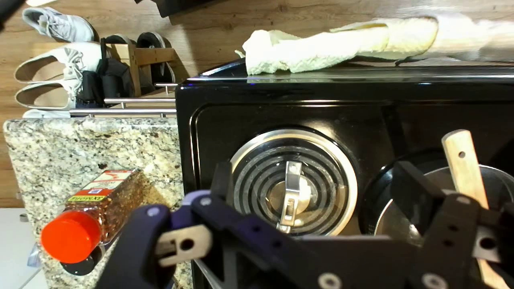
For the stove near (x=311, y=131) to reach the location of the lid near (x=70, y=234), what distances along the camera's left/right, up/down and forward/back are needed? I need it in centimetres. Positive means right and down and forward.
[-27.1, 11.5, -6.2]
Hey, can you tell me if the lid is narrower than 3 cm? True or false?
false
